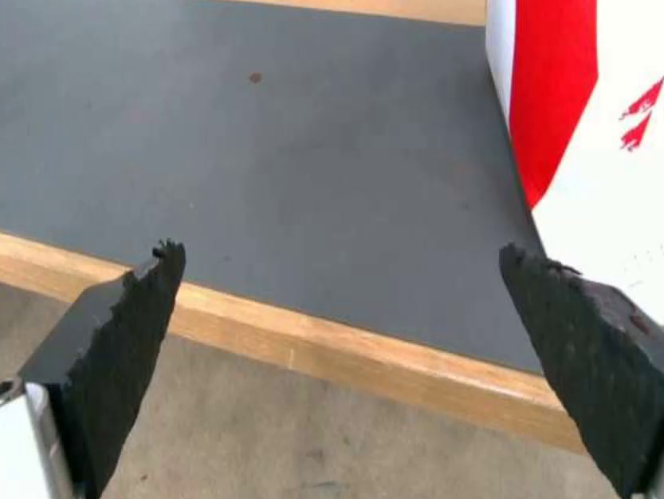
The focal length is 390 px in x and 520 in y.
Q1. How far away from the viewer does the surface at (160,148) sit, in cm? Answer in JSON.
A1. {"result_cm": 33.3}

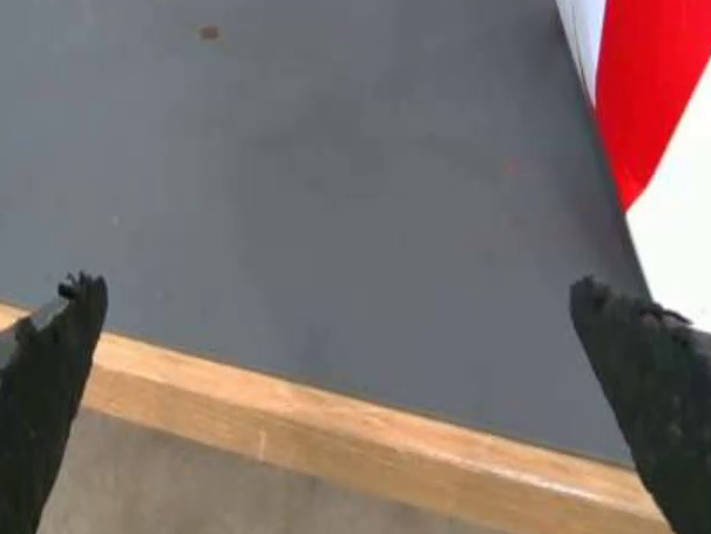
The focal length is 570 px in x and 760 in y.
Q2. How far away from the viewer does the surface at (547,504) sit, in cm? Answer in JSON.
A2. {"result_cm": 20.2}

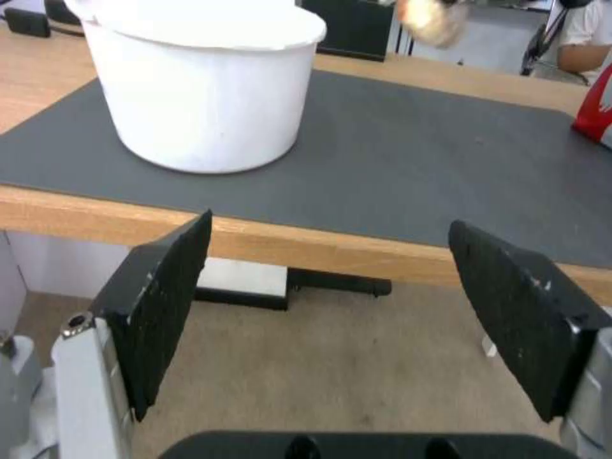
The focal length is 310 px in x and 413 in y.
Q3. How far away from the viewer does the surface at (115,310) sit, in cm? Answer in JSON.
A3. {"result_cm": 7.7}

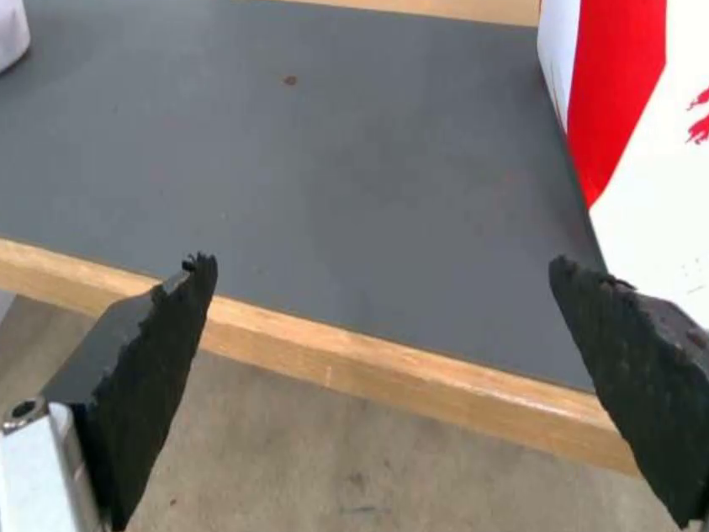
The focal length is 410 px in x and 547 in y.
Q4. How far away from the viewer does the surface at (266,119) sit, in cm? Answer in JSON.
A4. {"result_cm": 34.4}

